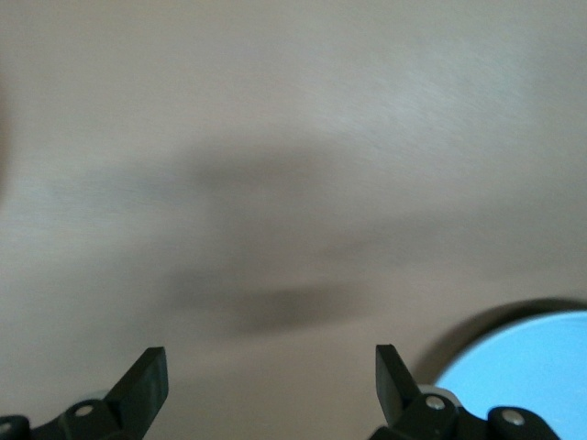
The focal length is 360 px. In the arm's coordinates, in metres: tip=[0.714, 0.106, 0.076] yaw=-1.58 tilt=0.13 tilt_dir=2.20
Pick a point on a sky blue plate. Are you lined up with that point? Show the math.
Sky blue plate: pixel (526, 368)
Spot straight below the gripper: (291, 285)
Error right in the picture ≈ 0.160 m
Error up in the picture ≈ -0.055 m
Picture right, in the arm's axes = (cos(yaw), sin(yaw)) = (cos(-1.58), sin(-1.58)) = (-0.009, -1.000)
Picture up, in the arm's axes = (-sin(yaw), cos(yaw)) = (1.000, -0.009)
Move = error right * picture right + error up * picture up = 0.160 * (-0.009, -1.000) + (-0.055) * (1.000, -0.009) = (-0.056, -0.160) m
Target = tip + move = (0.714, 0.106) + (-0.056, -0.160) = (0.658, -0.054) m
Distance to move = sqrt((-0.056)^2 + (-0.160)^2) = 0.170 m
Lined up (within 0.02 m)? 0.170 >= 0.02, so no
